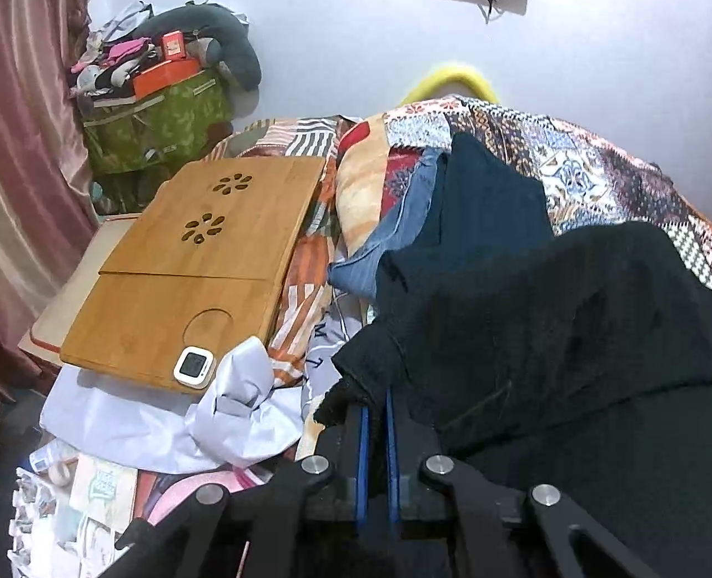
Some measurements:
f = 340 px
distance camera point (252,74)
121.5 centimeters
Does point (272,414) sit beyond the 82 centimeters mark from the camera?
no
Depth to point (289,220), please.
52.0 centimeters
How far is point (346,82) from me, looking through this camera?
128.6 centimeters
